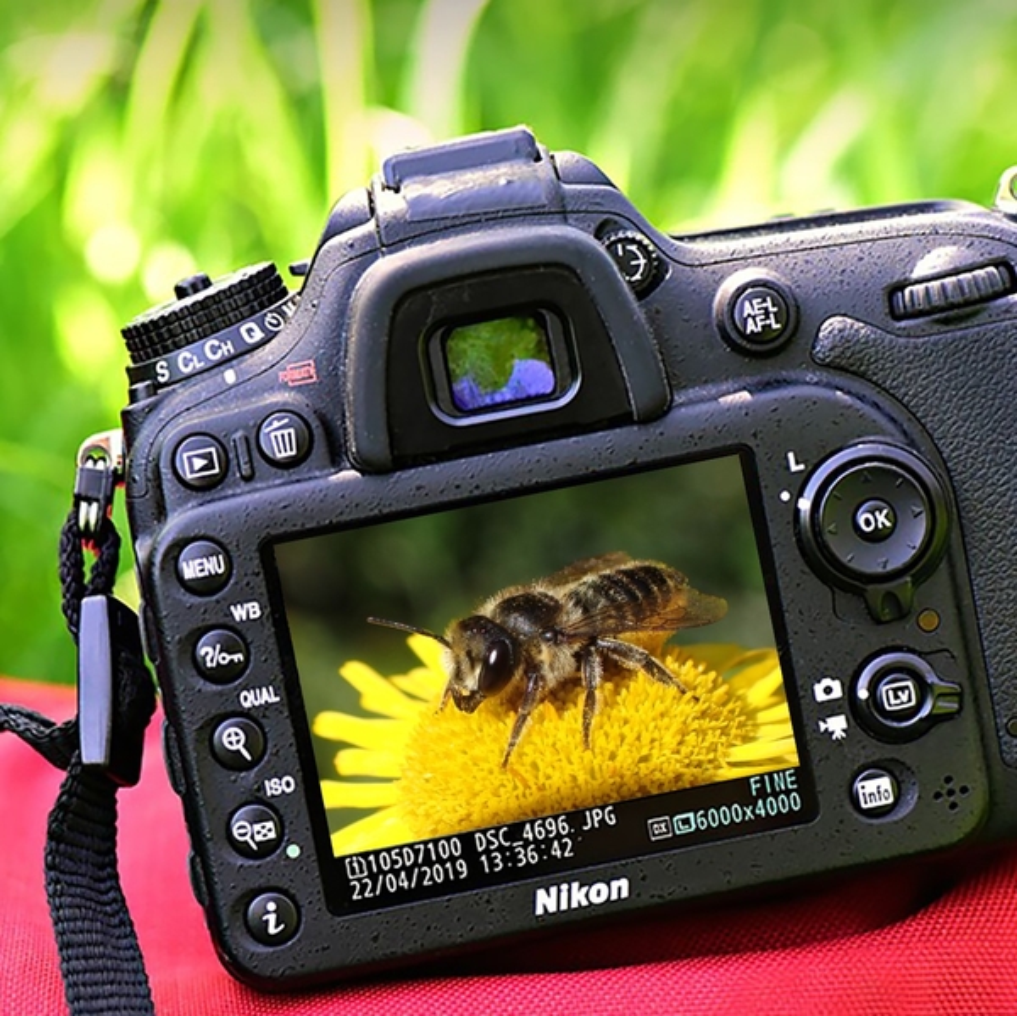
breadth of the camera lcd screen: 6.5 centimeters
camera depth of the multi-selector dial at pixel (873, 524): 31.4 centimeters
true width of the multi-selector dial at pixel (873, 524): 2.0 centimeters
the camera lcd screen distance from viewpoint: 31.7 centimeters
